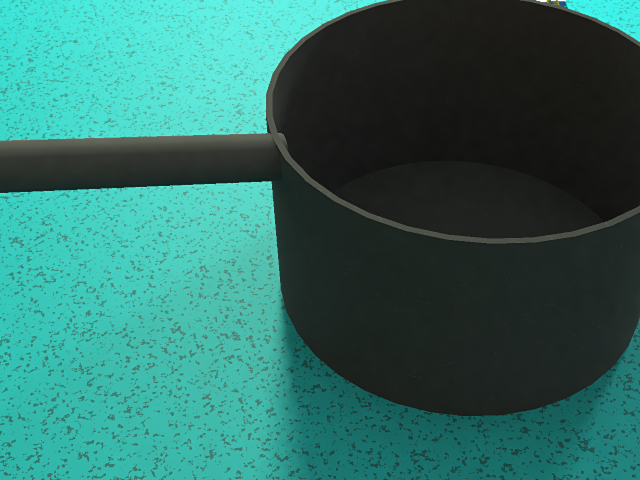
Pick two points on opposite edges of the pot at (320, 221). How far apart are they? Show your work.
Actual size: about 17.1 cm
Edge pixels: (320, 25), (320, 359)
Size in the image = 359 - 25 = 334 px
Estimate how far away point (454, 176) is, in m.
0.623
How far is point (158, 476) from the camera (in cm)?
47.3
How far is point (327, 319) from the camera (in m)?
0.495
